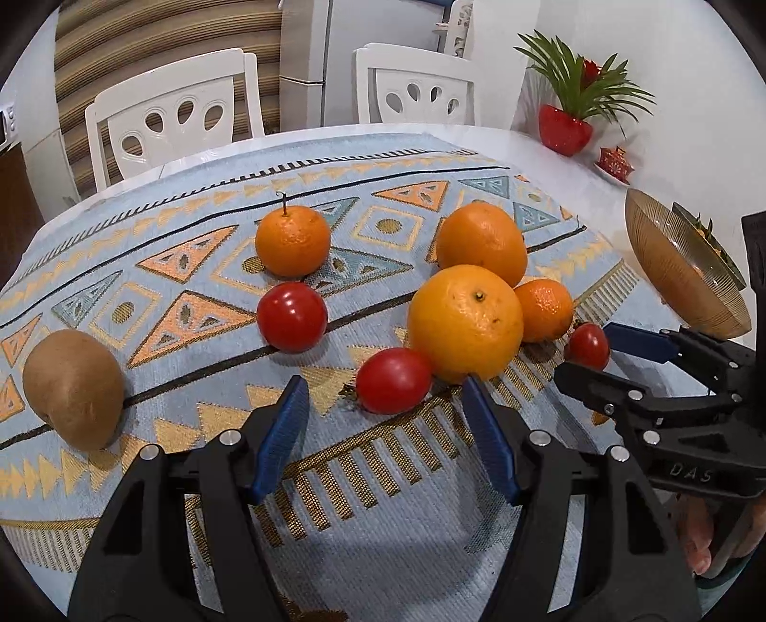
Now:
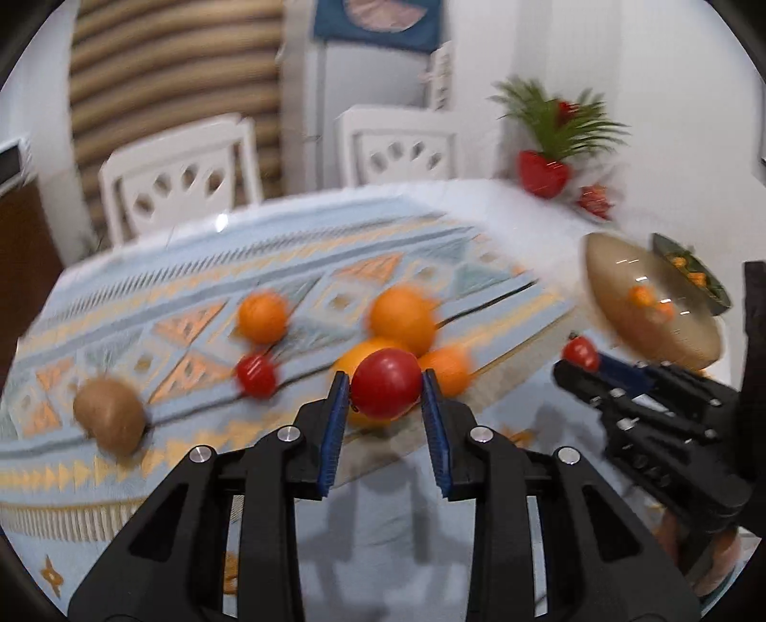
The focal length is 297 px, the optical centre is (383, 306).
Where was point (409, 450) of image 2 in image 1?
hidden
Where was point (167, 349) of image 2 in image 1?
[155, 290]
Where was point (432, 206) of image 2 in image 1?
[459, 146]
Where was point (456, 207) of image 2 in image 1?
[483, 149]
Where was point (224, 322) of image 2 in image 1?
[234, 249]
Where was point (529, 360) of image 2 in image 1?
[599, 306]
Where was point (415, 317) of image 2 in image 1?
[507, 240]
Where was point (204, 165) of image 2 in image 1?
[202, 99]
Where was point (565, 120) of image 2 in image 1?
[590, 80]
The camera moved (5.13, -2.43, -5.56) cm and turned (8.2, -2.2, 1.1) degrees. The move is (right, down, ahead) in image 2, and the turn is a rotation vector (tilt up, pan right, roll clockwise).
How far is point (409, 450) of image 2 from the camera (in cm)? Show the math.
In image 1: hidden, so can't triangulate
Estimated depth ≈ 17.8 cm
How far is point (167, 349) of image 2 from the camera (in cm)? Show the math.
In image 1: (155, 290)
Lens distortion: too large to triangulate
Estimated depth ≈ 21.5 cm
